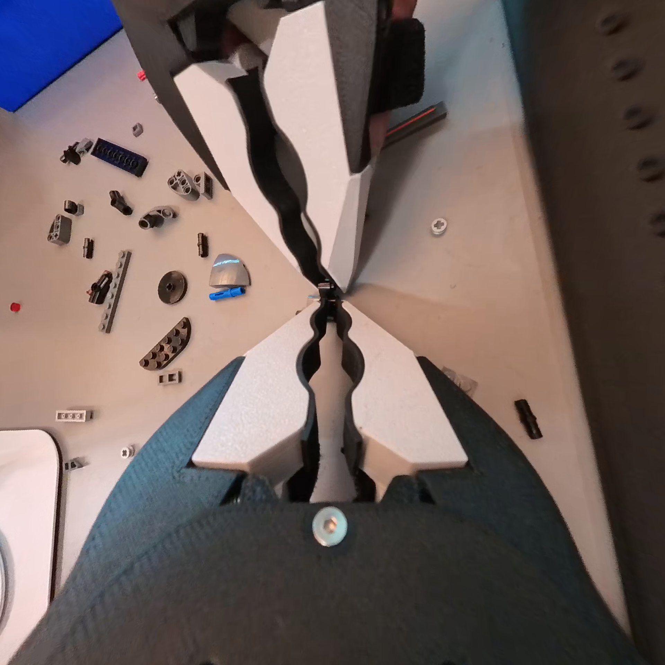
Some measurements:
Say the depth of the spot at x=68, y=420. Use metres. Use a full sentence.
The z-distance from the camera to the spot at x=68, y=420 is 0.205 metres.
Compare the depth of the spot at x=77, y=336 and the spot at x=661, y=164; which is closer to the camera? Use a full sentence.
Weighing the spot at x=77, y=336 against the spot at x=661, y=164 for camera distance, the nearer is the spot at x=661, y=164.
quick q: the spot at x=381, y=352 farther from cam than the spot at x=419, y=188? Reply YES or NO.
NO
Quick check: how far is the spot at x=85, y=563 from the spot at x=68, y=420 in metres? Use a full sentence.
The spot at x=85, y=563 and the spot at x=68, y=420 sit about 0.219 metres from each other.
From the camera, how far is the spot at x=85, y=563 in metres? Use a full sentence.
In camera coordinates, the spot at x=85, y=563 has a depth of 0.048 metres.
